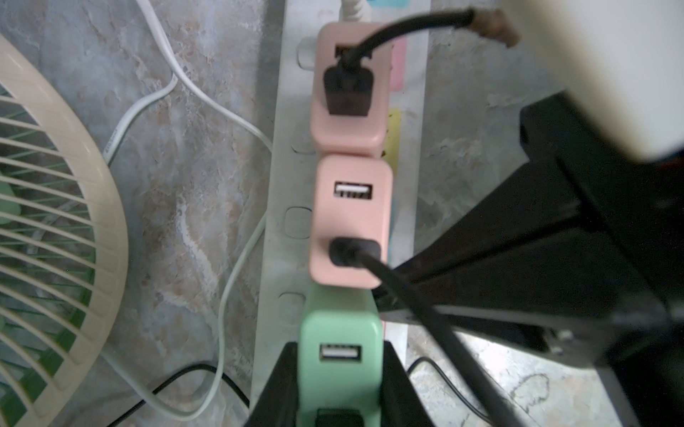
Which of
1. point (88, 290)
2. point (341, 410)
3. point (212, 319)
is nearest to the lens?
point (341, 410)

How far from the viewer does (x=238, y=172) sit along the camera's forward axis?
0.157 metres

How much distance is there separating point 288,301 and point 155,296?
10.1cm

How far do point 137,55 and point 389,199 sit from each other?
0.204 metres

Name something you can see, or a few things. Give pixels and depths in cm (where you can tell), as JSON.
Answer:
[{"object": "power strip", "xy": [292, 178]}, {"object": "green USB adapter", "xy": [340, 332], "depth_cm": 6.4}]

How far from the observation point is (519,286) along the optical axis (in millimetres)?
60

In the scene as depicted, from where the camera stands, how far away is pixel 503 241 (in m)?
0.066

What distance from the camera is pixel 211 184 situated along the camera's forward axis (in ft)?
0.517

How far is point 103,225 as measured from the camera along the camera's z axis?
0.125 m

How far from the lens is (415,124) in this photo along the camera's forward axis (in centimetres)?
12.7

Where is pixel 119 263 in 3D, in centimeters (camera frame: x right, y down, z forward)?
(-12.1, 2.4, 13.2)

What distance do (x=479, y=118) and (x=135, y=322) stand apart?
0.832ft

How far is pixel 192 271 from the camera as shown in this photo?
157 mm

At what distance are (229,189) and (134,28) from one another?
12.6 cm

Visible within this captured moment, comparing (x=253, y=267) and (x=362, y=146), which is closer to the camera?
(x=362, y=146)

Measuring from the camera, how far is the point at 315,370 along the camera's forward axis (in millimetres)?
64

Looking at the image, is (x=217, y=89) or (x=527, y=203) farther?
(x=217, y=89)

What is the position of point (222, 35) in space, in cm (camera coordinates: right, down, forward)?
(-7.7, -11.4, 16.0)
